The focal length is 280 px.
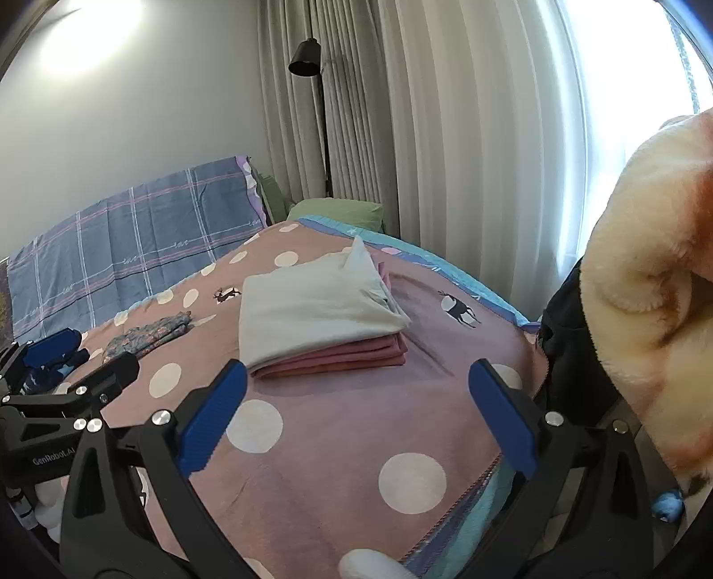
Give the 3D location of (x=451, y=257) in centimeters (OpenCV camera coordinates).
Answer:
(36.8, -9.9, 102.1)

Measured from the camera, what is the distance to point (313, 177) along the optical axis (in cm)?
132.0

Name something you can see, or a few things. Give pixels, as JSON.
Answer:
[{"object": "cream fleece", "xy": [646, 312]}]

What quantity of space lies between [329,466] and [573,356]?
34.2 cm

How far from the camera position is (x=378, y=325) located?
35.1 centimetres

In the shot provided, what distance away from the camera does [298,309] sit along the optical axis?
37.6 centimetres

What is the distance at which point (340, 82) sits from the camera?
91.1cm

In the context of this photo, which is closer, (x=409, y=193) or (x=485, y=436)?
(x=485, y=436)

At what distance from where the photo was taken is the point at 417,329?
43.4 cm

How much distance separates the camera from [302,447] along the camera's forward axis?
24.7 cm

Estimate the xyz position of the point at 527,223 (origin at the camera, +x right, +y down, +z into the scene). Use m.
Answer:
(0.537, -0.187, 0.730)

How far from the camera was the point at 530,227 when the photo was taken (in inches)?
28.50

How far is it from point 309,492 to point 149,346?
40.3 cm

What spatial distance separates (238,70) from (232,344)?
1.674m

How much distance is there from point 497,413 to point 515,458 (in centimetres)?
2.1

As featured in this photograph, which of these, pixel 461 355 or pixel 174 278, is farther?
pixel 174 278

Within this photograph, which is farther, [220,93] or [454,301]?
[220,93]

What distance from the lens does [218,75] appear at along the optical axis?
1.101m
